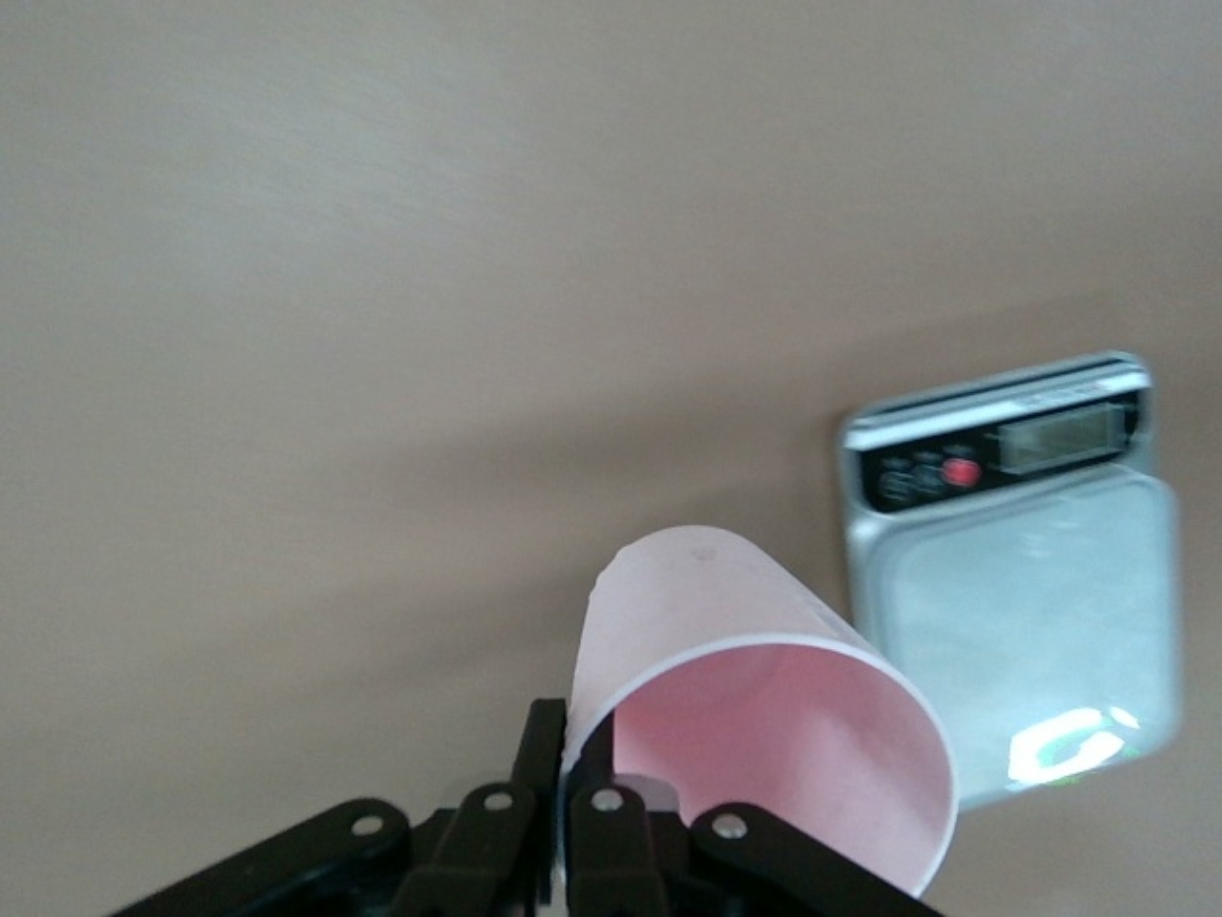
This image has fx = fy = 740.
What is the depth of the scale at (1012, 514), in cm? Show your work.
True size ≈ 14.8 cm
Opposite edges: (856, 613), (1175, 555)
Apparent size = √((1175 − 856)² + (613 − 555)²) = 324 px
Depth = focal length × true size / apparent size = 740 × 14.8 / 324 = 33.8 cm
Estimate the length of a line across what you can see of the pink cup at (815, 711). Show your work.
True size ≈ 7.8 cm
Opposite edges: (583, 638), (949, 754)
Apparent size = √((949 − 583)² + (754 − 638)²) = 384 px
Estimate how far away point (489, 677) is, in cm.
33.2
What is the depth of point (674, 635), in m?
0.140
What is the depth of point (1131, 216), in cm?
32.4
